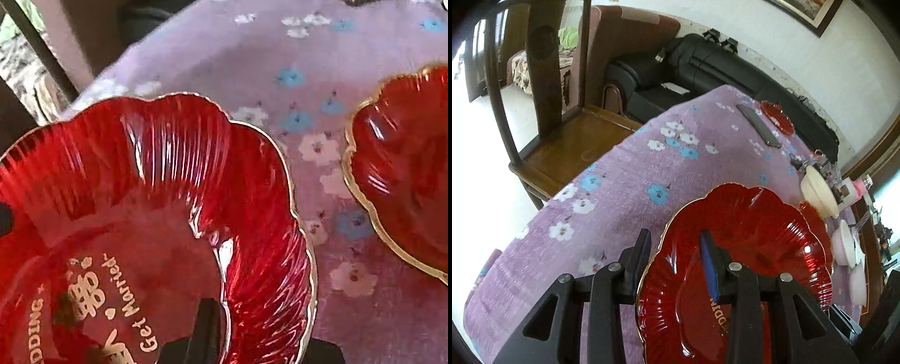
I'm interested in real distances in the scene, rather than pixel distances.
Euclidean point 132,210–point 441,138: 6.9 inches
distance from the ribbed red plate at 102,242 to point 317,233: 4.2 inches
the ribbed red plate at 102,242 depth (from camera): 7.2 inches
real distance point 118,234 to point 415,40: 10.6 inches
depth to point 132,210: 7.3 inches
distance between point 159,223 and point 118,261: 1.1 inches
